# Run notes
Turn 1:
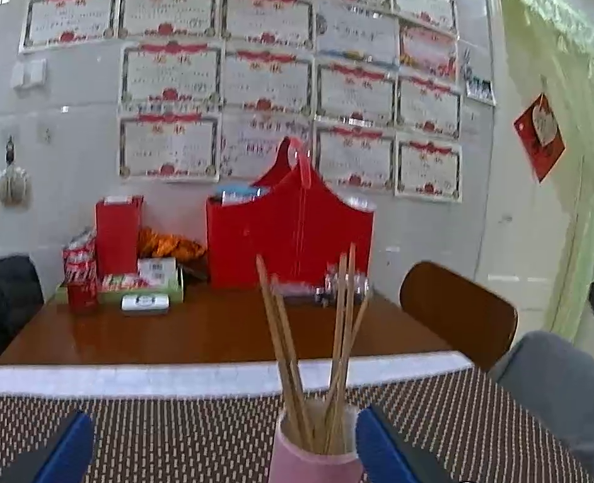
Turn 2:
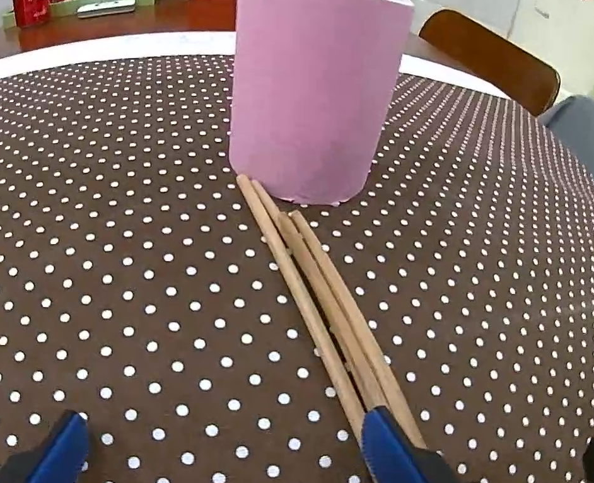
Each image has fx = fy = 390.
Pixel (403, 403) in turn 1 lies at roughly 50.2 cm from the camera.
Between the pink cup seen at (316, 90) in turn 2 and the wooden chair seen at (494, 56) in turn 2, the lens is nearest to the pink cup.
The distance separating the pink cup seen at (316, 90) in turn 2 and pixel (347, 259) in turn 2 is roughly 7.7 cm.
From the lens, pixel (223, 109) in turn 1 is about 101.1 cm away.
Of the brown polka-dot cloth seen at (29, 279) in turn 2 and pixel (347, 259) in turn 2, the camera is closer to the brown polka-dot cloth seen at (29, 279) in turn 2.
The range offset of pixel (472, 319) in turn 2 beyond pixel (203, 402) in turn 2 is 5.2 cm.
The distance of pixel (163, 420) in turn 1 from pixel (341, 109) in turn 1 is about 97.1 cm.
